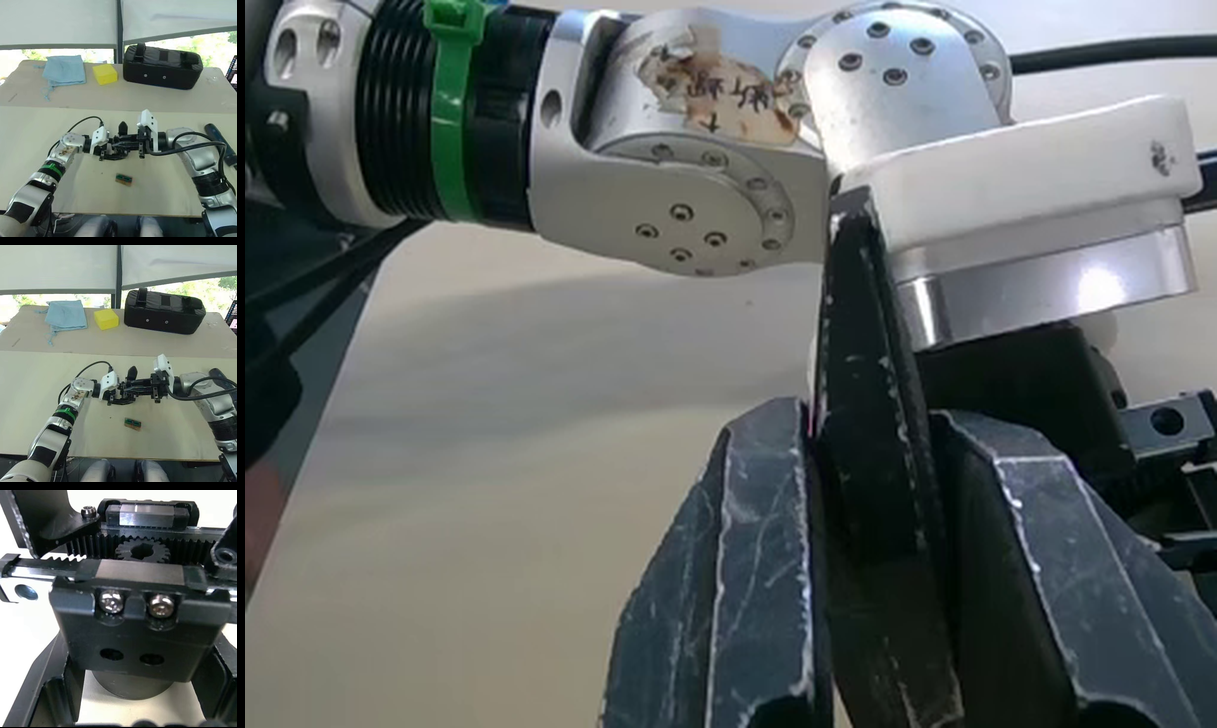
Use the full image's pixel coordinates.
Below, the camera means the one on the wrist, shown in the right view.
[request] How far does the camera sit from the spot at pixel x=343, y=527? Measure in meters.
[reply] About 0.250 m
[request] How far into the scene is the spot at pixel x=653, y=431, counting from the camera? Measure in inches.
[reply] About 10.0 in
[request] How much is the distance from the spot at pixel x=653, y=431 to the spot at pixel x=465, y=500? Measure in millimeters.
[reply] About 51 mm
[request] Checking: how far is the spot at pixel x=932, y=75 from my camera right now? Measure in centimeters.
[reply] About 19.2 cm
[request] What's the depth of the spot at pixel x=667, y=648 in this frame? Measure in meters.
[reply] About 0.065 m
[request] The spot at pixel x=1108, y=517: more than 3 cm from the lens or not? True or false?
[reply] True
